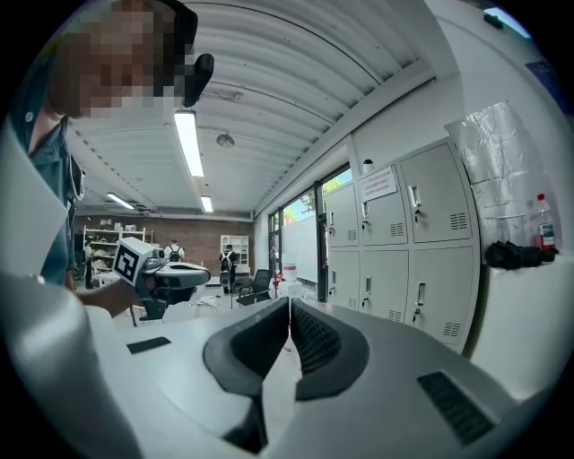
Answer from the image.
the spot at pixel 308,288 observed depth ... 8.9 feet
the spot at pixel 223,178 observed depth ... 9.3 feet
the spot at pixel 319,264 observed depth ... 7.4 feet
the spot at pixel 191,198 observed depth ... 12.2 feet
